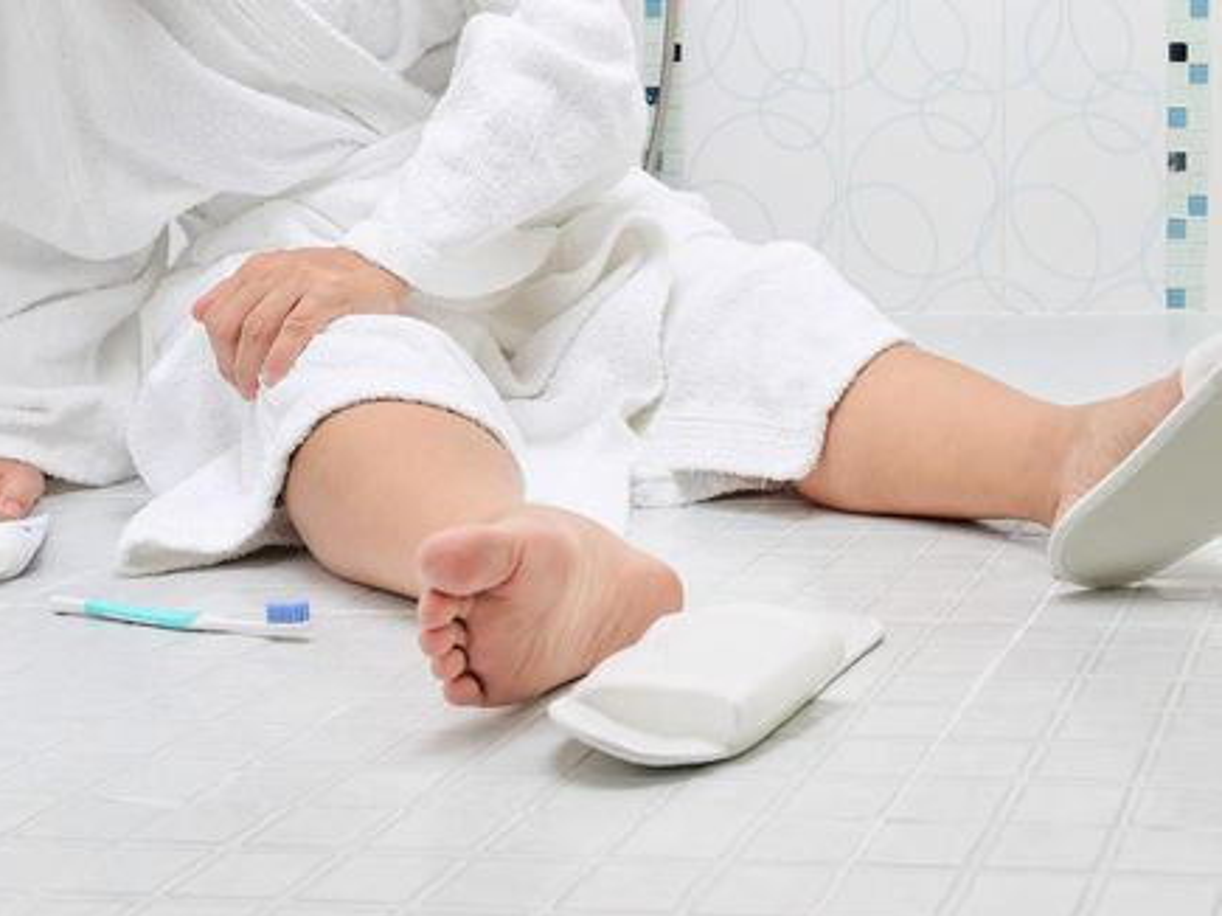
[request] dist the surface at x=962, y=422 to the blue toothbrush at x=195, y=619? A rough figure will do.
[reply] 2 feet
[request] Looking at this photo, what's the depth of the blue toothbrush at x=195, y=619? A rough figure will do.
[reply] 9 feet
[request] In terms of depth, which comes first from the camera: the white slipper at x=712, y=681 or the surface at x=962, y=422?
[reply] the white slipper at x=712, y=681
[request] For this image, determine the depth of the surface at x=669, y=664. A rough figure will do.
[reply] 8 feet
